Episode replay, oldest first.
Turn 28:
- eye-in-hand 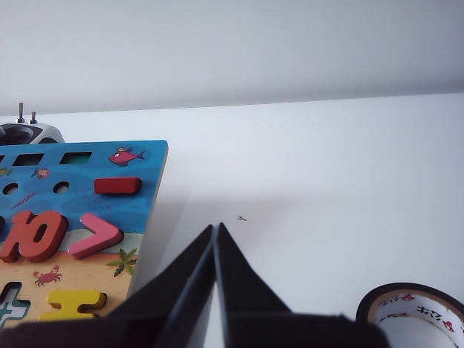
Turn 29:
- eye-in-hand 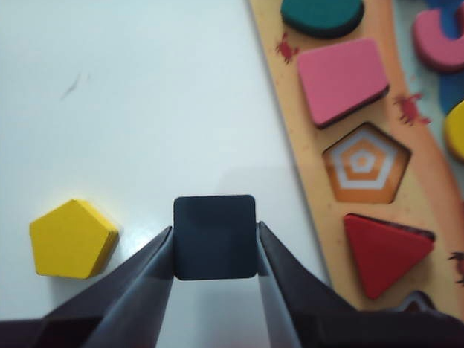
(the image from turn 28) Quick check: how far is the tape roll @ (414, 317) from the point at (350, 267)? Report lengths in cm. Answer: 5 cm
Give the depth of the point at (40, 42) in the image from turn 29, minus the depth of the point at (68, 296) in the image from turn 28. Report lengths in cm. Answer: -5 cm
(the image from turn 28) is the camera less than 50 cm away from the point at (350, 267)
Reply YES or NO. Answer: YES
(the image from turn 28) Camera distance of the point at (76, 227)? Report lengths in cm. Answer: 26 cm
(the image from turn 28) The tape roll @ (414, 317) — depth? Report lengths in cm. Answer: 21 cm
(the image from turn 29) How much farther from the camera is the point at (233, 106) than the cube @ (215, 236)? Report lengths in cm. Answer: 4 cm
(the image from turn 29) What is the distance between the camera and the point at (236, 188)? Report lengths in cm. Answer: 16 cm
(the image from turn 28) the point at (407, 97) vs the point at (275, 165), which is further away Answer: the point at (407, 97)
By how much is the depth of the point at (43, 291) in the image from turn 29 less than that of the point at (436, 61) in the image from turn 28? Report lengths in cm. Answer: 36 cm
